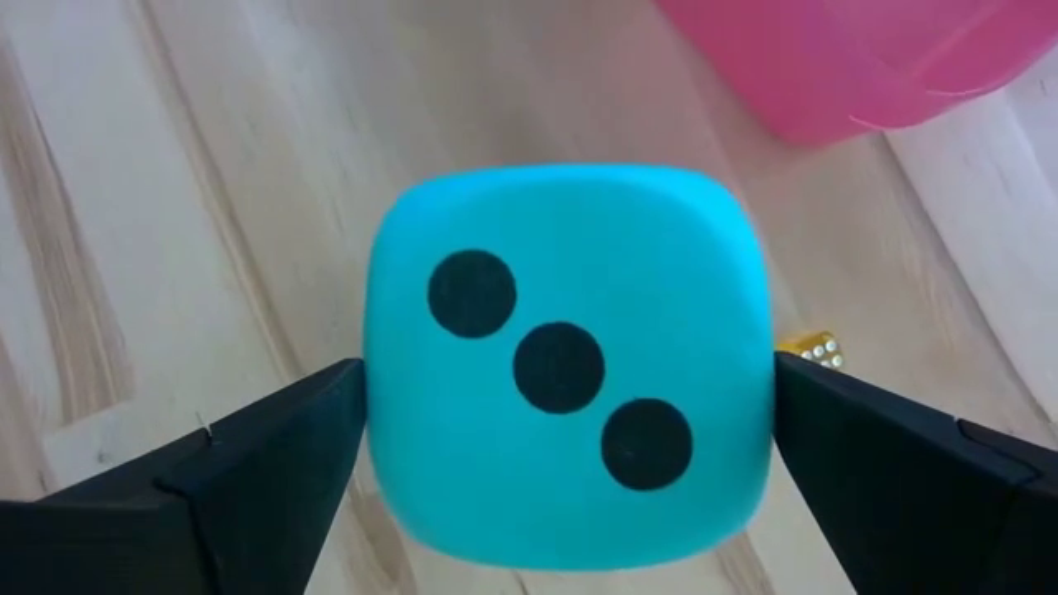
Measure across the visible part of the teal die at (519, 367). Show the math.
Actual size ≈ 7.8 cm
Endpoints: (367, 367), (772, 367)
Size in the image = 772 - 367 = 405 px
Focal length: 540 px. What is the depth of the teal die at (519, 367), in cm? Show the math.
Depth = focal length * actual size / size in the image = 540 * 7.8 / 405 = 10.4 cm
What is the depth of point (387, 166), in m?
0.187
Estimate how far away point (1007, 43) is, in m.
0.126
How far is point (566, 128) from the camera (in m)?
0.183
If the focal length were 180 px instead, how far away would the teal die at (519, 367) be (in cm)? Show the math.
Depth = focal length * actual size / size in the image = 180 * 7.8 / 405 = 3.5 cm
